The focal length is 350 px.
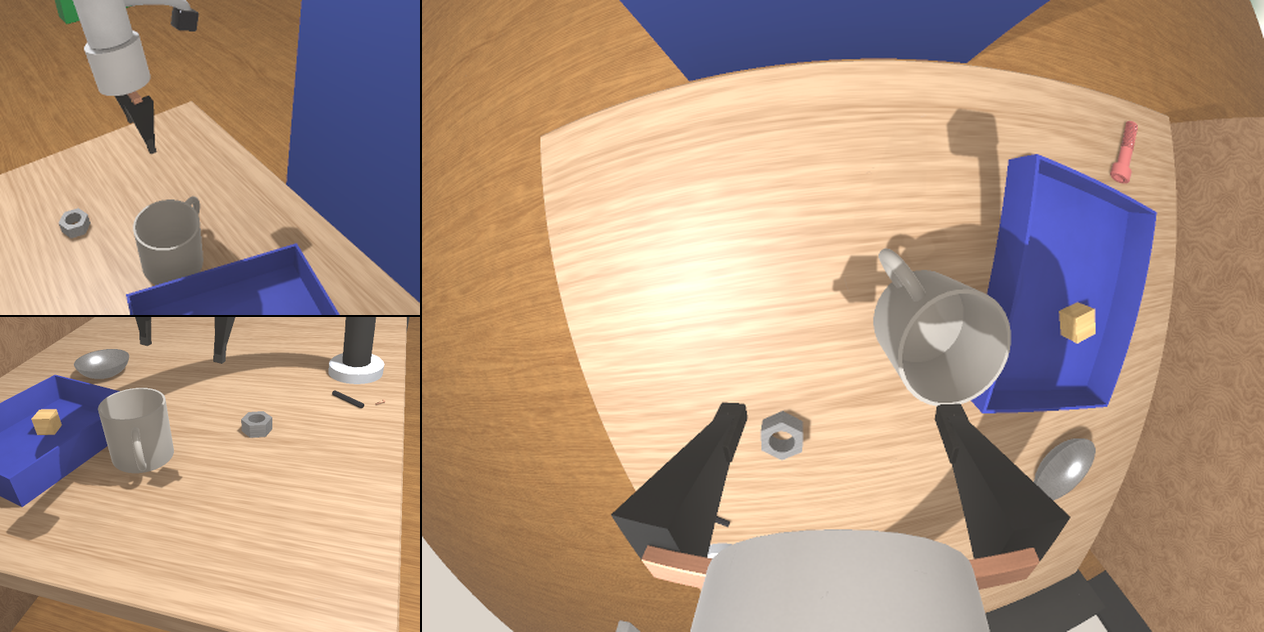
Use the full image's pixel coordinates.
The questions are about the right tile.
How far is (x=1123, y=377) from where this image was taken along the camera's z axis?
0.374 m

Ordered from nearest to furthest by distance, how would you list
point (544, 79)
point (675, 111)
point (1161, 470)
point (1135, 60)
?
point (675, 111)
point (1161, 470)
point (544, 79)
point (1135, 60)

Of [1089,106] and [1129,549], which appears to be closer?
[1089,106]

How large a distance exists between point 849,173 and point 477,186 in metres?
1.358

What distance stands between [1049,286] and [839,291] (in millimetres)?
215

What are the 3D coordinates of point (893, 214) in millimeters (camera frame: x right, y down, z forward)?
(42, -85, 281)

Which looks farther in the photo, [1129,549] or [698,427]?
[1129,549]

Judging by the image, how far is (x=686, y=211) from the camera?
26.0 centimetres

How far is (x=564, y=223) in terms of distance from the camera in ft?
0.799

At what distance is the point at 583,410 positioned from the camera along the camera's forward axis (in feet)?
3.069

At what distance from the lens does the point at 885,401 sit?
0.329m

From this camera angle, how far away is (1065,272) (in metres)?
0.313

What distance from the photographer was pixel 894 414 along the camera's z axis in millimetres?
335

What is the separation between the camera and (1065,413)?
0.371m

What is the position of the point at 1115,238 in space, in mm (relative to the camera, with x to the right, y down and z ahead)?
(310, -88, 311)

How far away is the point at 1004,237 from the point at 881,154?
0.426ft

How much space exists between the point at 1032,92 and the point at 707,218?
1.078 ft
